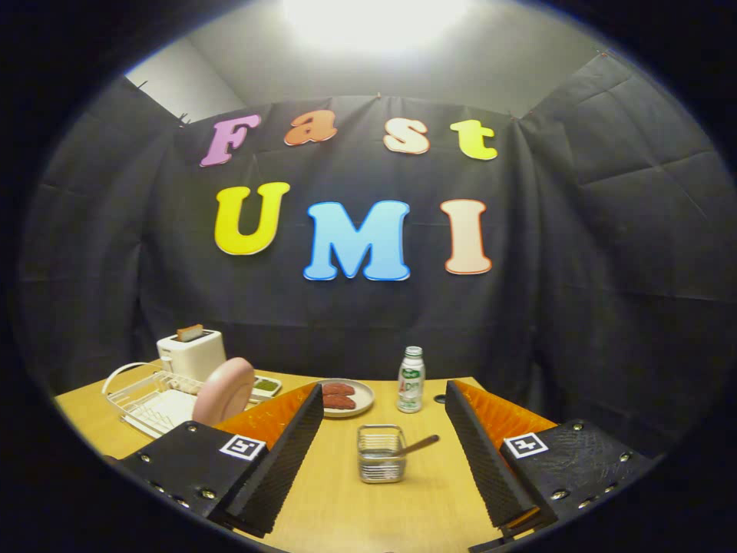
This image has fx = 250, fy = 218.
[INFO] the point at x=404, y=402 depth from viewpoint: 52.6 centimetres
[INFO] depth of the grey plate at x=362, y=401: 58.5 centimetres
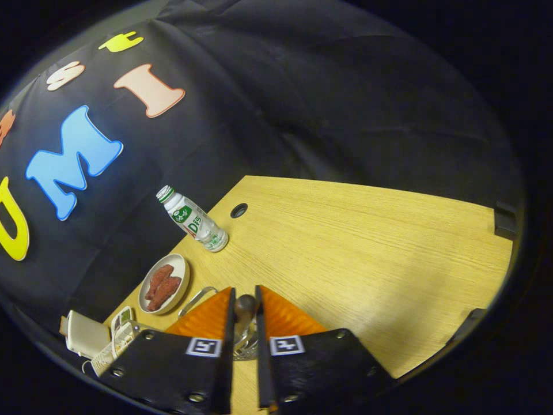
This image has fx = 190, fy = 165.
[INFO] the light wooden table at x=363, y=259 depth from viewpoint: 22.9 centimetres
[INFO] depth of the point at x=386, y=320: 14.8 centimetres
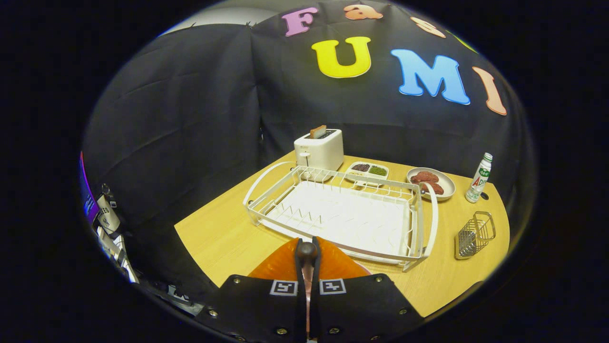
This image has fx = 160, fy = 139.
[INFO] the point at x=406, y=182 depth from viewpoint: 50.2 centimetres
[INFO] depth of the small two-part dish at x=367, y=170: 60.0 centimetres
